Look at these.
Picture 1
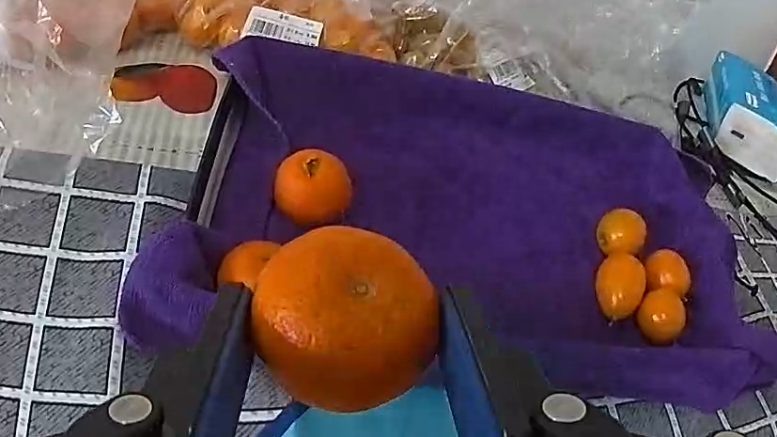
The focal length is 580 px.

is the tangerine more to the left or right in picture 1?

right

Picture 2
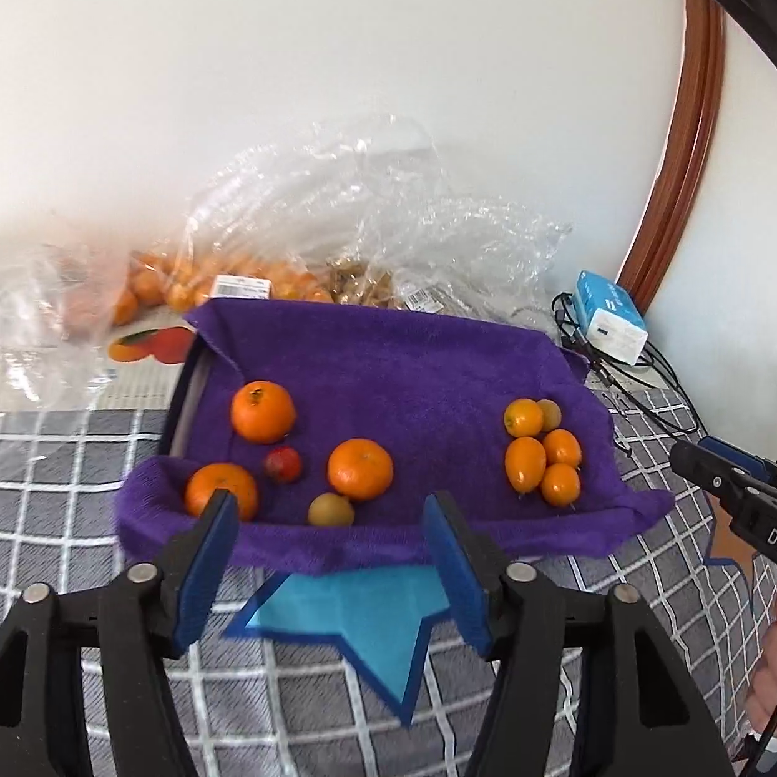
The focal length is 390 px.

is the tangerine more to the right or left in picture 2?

left

